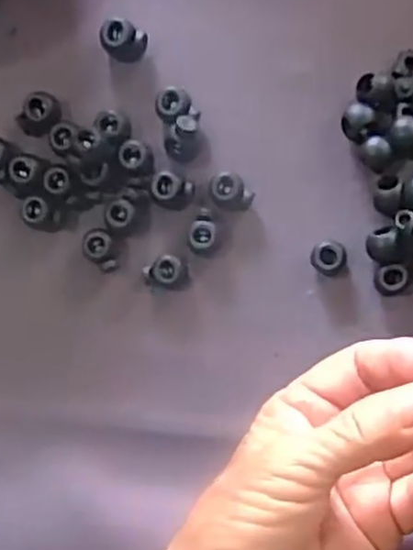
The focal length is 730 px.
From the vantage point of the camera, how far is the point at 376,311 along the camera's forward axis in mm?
319

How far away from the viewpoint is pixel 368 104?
0.319 metres

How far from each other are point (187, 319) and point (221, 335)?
0.056 feet

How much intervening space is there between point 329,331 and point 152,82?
0.134 meters

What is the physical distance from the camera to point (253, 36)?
0.341m

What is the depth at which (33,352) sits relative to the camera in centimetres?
35.0

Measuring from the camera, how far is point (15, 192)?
351mm

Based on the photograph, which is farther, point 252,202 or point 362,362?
point 252,202

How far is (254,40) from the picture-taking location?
0.341 m

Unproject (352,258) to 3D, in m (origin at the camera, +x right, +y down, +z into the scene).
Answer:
(0.065, -0.007, 0.323)

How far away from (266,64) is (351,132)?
51mm

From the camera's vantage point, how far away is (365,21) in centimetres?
33.2

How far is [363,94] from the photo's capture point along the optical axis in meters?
0.319

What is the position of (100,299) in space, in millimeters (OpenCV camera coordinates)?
(-48, 12, 345)

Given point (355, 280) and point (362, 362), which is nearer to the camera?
point (362, 362)

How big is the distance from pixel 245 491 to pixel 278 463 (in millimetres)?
15

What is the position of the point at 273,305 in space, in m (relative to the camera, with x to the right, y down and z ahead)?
(0.031, 0.014, 0.330)

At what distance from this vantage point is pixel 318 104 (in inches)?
13.13

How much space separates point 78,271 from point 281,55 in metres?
0.132
